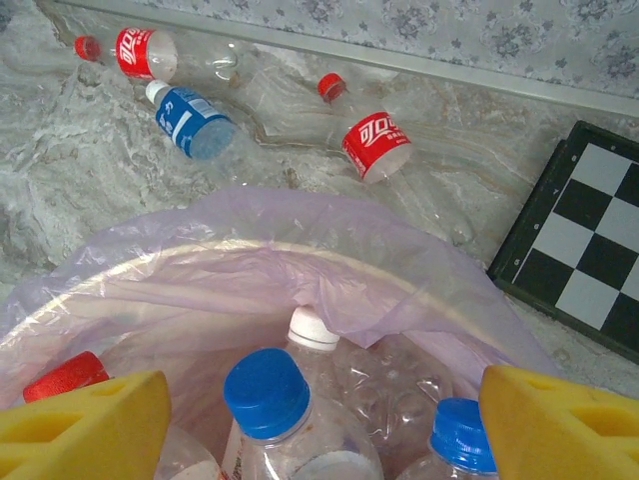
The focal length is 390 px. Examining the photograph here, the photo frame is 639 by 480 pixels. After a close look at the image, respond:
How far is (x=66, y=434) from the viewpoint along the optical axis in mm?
63

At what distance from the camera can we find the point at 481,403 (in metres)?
0.093

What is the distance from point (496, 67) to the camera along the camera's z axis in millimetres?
466

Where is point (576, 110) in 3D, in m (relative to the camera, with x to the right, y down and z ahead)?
(0.285, -0.145, 0.430)

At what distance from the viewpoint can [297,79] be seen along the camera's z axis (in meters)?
0.499

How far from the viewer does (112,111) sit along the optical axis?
0.537 meters

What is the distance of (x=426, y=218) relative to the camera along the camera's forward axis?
1.398 ft

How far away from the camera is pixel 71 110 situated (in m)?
0.550

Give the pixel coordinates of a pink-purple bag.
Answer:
(399, 260)

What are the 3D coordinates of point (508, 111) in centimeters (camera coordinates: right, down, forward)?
(21.4, -14.7, 44.1)

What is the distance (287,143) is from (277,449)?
1.293 ft

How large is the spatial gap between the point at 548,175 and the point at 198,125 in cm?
37.0

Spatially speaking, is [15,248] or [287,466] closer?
[287,466]

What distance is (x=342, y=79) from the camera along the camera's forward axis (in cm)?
48.7

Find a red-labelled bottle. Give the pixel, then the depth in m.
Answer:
(135,52), 0.479 m

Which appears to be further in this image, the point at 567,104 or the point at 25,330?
the point at 567,104

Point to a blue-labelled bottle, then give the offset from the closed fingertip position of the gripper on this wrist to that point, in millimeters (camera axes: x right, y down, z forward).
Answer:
(190, 122), offset (-148, -168, 343)

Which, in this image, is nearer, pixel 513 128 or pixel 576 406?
pixel 576 406

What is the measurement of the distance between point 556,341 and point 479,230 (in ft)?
0.425

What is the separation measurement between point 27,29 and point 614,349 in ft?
2.891
